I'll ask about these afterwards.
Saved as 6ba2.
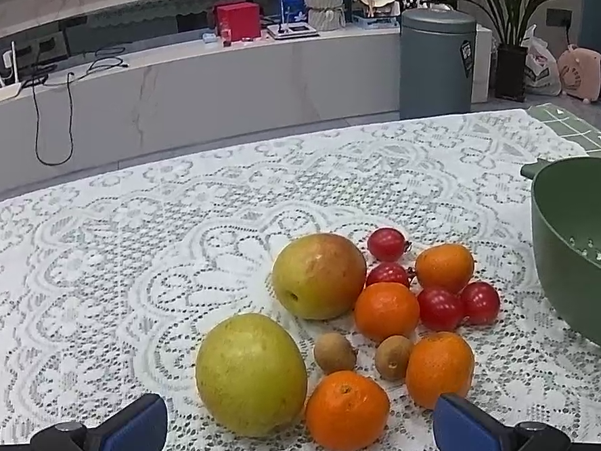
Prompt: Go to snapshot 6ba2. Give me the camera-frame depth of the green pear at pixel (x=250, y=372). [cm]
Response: Depth: 26.9 cm.

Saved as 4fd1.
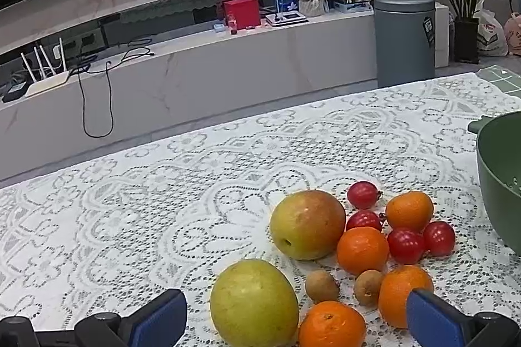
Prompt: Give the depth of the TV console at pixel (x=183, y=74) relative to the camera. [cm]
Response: Approximately 156.1 cm.

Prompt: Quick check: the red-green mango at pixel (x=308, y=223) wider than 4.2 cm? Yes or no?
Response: Yes.

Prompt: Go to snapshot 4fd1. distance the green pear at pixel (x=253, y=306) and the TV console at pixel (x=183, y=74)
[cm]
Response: It's about 146.6 cm.

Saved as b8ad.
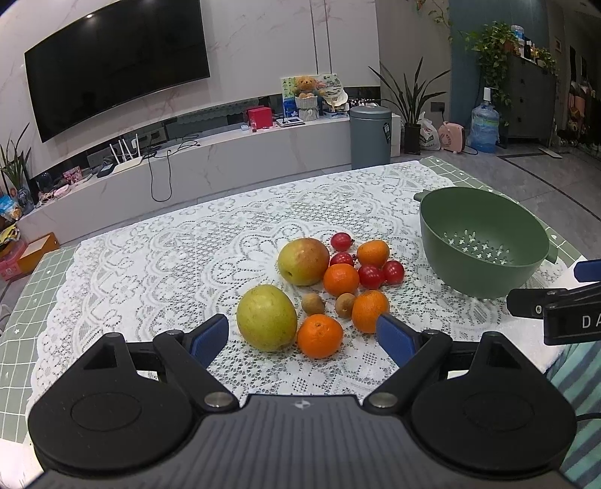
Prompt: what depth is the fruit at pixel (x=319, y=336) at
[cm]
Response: Depth: 27.0 cm.

